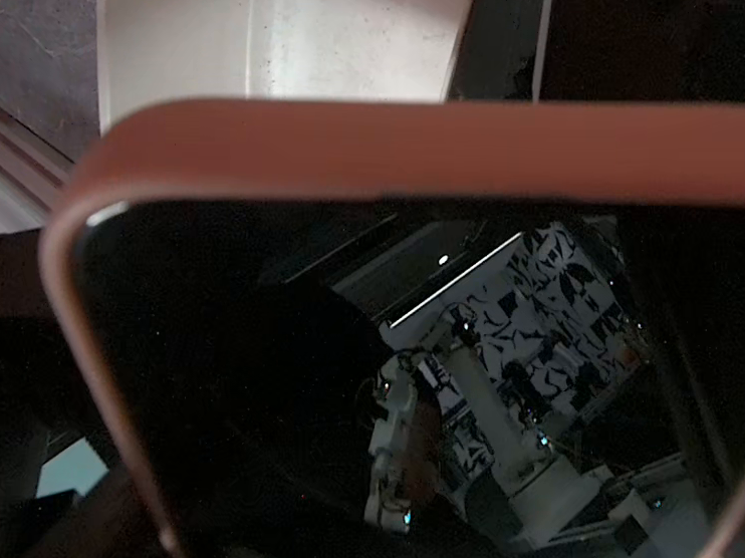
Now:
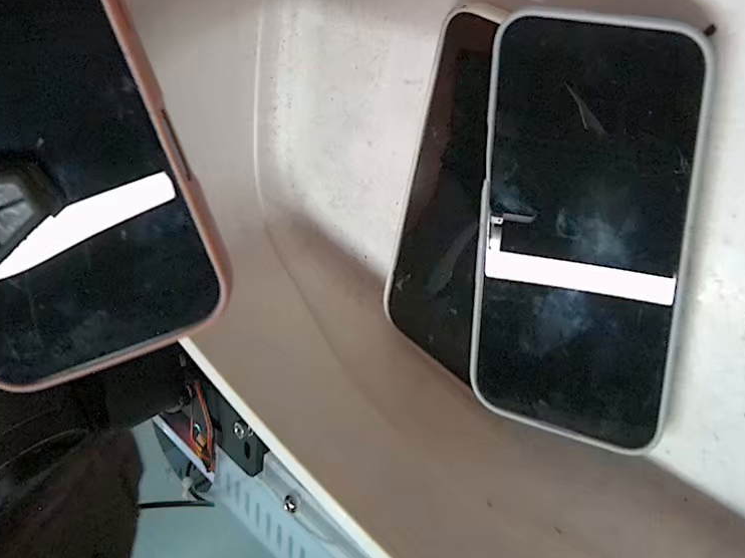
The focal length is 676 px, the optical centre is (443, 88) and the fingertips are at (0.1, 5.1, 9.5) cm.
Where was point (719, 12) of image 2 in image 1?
out of view
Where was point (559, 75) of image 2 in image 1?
[617, 37]
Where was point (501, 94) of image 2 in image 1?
[548, 57]
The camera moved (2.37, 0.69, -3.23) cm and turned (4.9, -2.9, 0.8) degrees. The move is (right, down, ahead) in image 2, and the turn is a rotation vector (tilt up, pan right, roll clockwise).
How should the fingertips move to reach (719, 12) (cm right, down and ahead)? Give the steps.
Match in image 1: out of view, so can't triangulate
Estimated depth ~ 22.2 cm
Right of the camera ~ 9.1 cm
Down from the camera ~ -2.3 cm
From the fingertips = (right, down, depth) - fingertips = (9.1, -2.3, 22.2) - (0.1, 5.1, 9.5) = (9.0, -7.4, 12.7) cm
Is that point where the fingertips would close? no
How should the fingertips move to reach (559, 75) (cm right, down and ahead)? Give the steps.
Match in image 1: (617, 37)
Lens distortion: small
Corrected for the turn = (617, 37) rotated by (-4.9, 2.9, -0.8) degrees = (653, 92)
Disparity in x = 653 - 559 = 94 px
Pixels from centre = 653 - 443 = 210 px
Depth = (focal length * move right - pixels from centre * move ahead) / disparity = (676 * 2.37 - 210 * (-3.23)) / 94 = (1602.12 - (-678.3)) / 94 = 2280.42 / 94 = 24.3 cm
Right of the camera = (x - centre x) * depth / focal length = (559 - 443) * 24.3 / 676 = 4.2 cm
Down from the camera = (y - centre y) * depth / focal length = (75 - 88) * 24.3 / 676 = -0.5 cm
From the fingertips = (right, down, depth) - fingertips = (4.2, -0.5, 24.3) - (0.1, 5.1, 9.5) = (4.1, -5.6, 14.8) cm
Is that point where the fingertips would close? no
